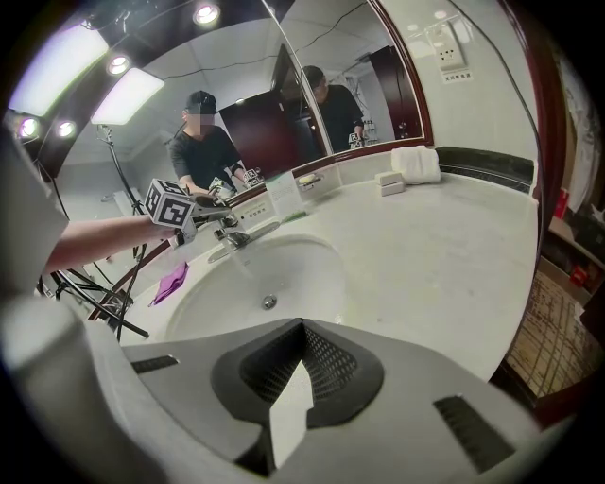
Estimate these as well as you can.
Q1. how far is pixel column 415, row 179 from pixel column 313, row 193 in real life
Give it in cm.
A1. 36.2 centimeters

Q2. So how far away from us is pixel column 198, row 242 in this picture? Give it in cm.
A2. 48.3 centimeters

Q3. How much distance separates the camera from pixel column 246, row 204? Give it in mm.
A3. 486 millimeters

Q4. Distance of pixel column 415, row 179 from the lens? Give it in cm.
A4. 33.9 centimeters

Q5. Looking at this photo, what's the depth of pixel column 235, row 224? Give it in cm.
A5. 39.8 centimeters

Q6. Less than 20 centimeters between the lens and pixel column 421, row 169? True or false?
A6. False

